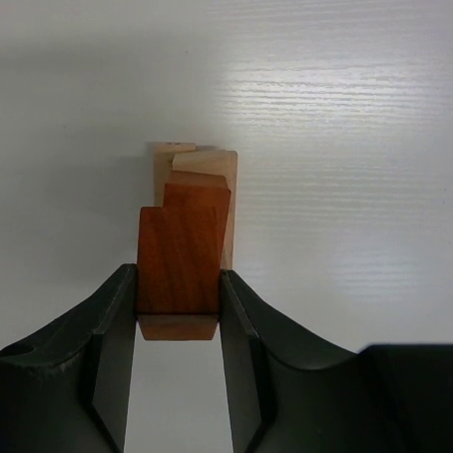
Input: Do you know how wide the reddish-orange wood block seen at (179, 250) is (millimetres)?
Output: About 29 mm
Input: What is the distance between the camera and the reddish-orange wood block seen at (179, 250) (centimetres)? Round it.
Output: About 14 cm
